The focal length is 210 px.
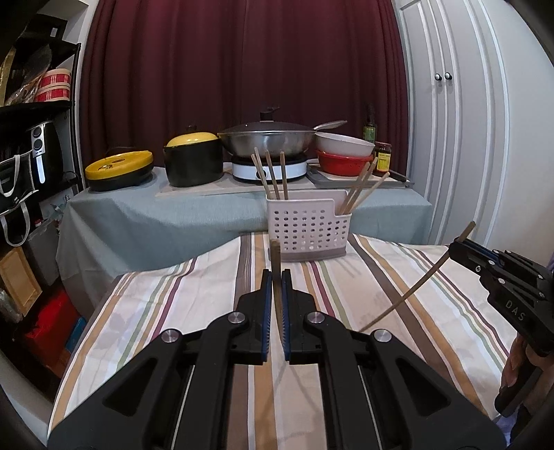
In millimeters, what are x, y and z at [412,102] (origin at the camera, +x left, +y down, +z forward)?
(-719, -645, 825)

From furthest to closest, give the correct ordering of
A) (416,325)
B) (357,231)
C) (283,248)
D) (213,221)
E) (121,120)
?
(121,120)
(357,231)
(213,221)
(283,248)
(416,325)

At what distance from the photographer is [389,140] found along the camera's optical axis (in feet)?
2.85

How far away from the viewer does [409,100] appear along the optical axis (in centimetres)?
82.7

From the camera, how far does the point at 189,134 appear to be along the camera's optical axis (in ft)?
2.03

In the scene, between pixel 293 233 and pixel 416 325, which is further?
pixel 293 233

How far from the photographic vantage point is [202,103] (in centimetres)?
87.7

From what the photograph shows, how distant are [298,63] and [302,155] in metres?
0.59

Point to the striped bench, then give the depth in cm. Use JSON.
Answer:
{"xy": [173, 311], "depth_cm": 33.0}

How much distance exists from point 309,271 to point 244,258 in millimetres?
150

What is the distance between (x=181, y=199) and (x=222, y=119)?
1.863 ft

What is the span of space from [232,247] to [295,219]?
0.651 feet

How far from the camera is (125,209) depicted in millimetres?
525

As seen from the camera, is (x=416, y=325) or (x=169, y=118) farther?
(x=169, y=118)

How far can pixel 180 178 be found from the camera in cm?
63.4

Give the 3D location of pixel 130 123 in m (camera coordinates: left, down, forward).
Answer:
(0.774, -0.530, 0.834)

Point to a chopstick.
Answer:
(274, 256)

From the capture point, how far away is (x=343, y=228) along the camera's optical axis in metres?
0.46

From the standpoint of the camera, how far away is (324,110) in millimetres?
961
